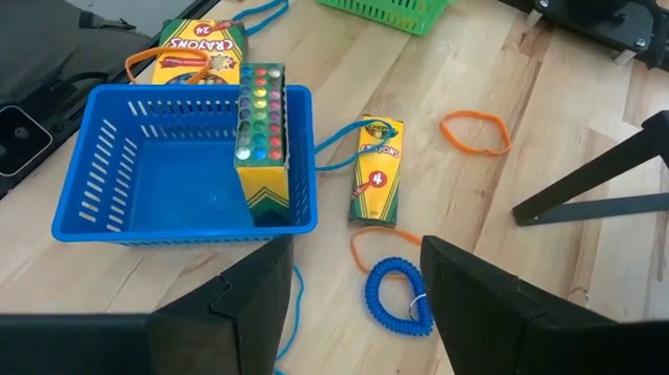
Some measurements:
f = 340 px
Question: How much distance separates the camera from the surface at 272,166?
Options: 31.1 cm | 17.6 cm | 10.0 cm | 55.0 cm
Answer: 17.6 cm

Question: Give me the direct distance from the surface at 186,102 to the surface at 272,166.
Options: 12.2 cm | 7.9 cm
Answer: 12.2 cm

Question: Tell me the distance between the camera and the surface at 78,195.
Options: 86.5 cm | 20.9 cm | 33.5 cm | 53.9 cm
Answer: 20.9 cm

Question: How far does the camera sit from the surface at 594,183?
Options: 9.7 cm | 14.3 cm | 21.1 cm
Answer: 21.1 cm

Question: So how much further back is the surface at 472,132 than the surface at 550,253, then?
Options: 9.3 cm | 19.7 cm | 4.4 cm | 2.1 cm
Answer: 4.4 cm

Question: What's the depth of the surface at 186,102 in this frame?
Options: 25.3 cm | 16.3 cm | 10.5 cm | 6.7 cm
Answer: 25.3 cm

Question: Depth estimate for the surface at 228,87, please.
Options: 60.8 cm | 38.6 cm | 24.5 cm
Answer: 24.5 cm

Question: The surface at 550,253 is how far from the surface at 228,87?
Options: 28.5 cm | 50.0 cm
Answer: 28.5 cm

